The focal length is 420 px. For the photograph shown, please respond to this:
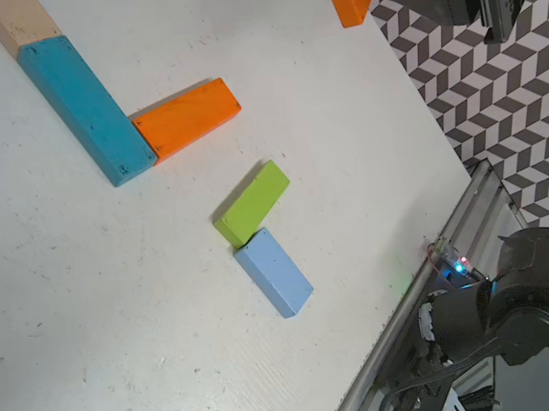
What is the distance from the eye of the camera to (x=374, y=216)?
430mm

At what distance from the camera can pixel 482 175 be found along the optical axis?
60.2cm

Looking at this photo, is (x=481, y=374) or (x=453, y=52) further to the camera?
(x=453, y=52)

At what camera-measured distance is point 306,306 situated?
337 millimetres

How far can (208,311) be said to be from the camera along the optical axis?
0.284 meters

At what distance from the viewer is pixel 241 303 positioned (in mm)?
302

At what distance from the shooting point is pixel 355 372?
0.344 metres

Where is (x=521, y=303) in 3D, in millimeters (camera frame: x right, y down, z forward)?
(178, 66, 298)

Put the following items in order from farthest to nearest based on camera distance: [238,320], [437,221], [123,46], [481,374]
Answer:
1. [437,221]
2. [481,374]
3. [123,46]
4. [238,320]

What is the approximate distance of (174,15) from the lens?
359 mm

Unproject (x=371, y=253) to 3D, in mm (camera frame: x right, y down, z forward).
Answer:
(95, 45, 407)

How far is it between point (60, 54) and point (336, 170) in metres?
0.253

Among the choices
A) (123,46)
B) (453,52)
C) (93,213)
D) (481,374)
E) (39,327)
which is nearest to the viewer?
(39,327)

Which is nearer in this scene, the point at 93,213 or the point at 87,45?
the point at 93,213

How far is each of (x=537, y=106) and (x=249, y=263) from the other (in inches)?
18.63

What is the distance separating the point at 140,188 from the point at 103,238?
0.138 ft

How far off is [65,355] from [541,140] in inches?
24.00

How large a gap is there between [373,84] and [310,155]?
175mm

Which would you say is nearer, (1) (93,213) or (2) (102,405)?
(2) (102,405)

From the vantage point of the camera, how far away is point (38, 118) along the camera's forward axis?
260 millimetres

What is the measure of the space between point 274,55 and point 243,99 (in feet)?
0.249

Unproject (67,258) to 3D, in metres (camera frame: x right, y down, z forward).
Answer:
(-0.117, 0.029, 0.242)

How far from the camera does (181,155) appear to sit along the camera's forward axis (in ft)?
1.034
